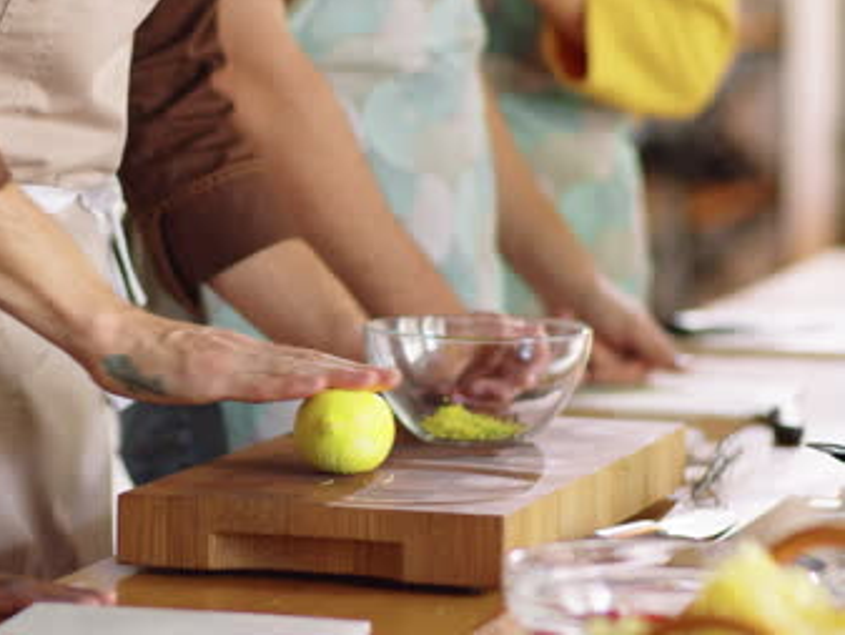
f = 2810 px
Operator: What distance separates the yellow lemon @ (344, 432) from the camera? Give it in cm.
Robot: 178
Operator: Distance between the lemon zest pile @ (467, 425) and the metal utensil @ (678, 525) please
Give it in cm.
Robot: 17
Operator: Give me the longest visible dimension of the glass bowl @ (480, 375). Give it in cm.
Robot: 14
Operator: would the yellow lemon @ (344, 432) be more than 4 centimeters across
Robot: yes
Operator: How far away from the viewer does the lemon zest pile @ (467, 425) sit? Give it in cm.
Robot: 189
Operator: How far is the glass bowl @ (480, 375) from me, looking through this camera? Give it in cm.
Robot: 189
